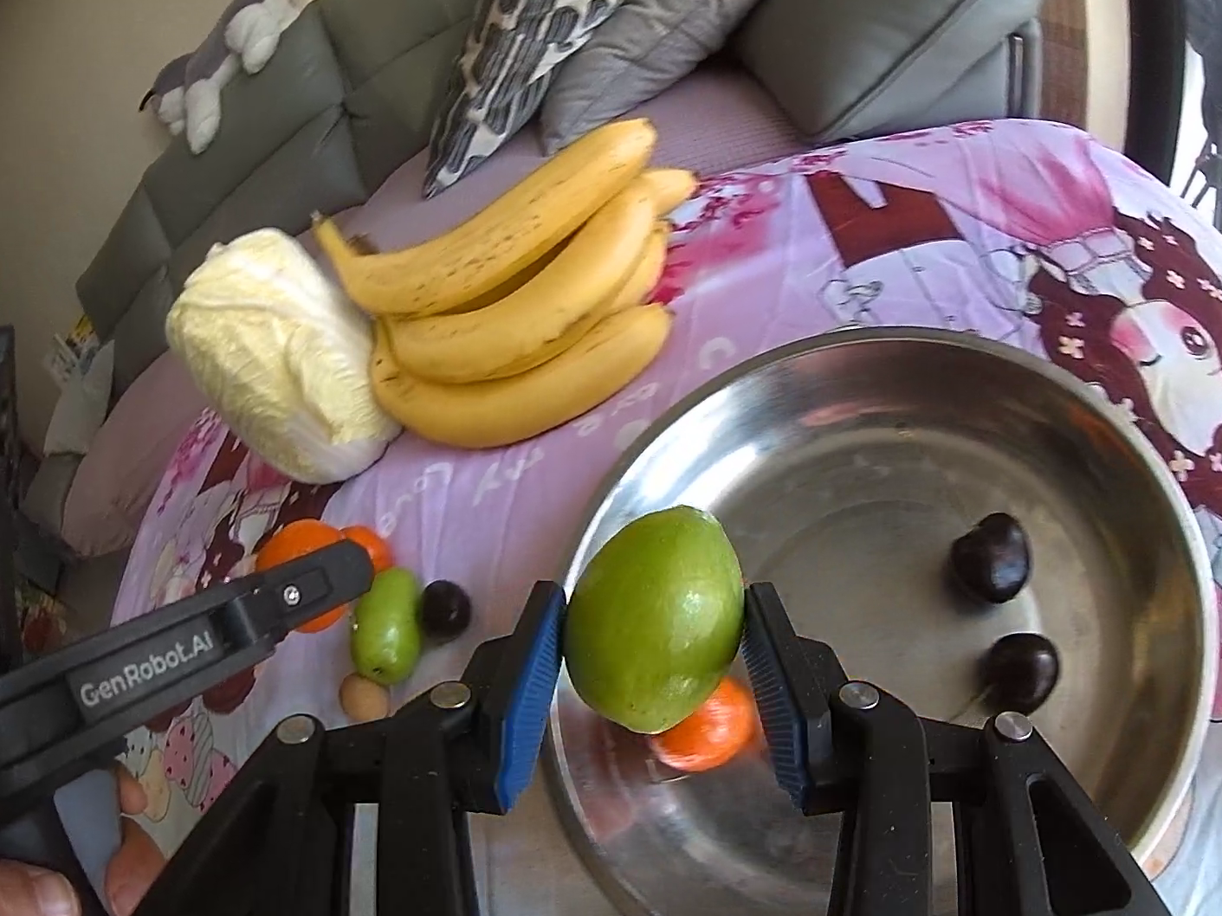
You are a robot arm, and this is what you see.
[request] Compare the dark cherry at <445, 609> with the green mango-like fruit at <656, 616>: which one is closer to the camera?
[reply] The green mango-like fruit.
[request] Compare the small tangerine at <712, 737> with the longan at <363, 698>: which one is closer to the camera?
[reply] The small tangerine.
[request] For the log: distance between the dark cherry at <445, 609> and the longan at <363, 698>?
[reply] 2.5in.
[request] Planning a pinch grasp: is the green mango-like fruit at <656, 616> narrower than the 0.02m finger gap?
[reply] No.
